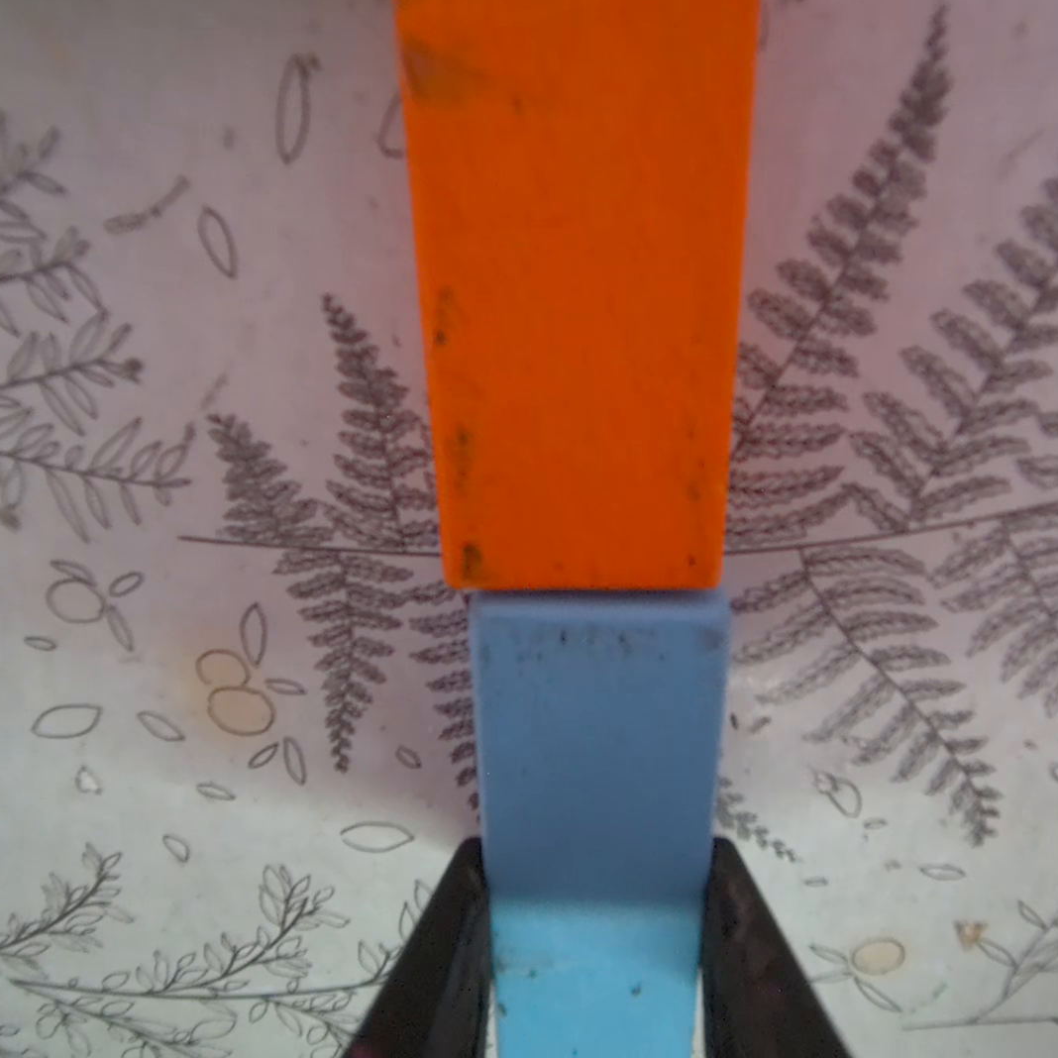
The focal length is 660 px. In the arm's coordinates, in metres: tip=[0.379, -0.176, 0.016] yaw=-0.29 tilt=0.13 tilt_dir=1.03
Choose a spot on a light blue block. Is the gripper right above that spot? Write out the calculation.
Light blue block: pixel (595, 746)
Spot straight below the gripper: (601, 862)
Gap right in the picture: about 0.000 m
Gap up in the picture: about 0.028 m
Picture right, in the arm's axes = (cos(yaw), sin(yaw)) = (cos(-0.29), sin(-0.29)) = (0.958, -0.286)
Picture up, in the arm's axes = (-sin(yaw), cos(yaw)) = (0.286, 0.958)
Move = gap right * picture right + gap up * picture up = 0.000 * (0.958, -0.286) + 0.028 * (0.286, 0.958) = (0.008, 0.027) m
Goal = tip + move = (0.379, -0.176) + (0.008, 0.027) = (0.387, -0.149) m
Length of the move = sqrt(0.008^2 + 0.027^2) = 0.028 m
Lined up (within 0.02 m)? 0.028 >= 0.02, so no
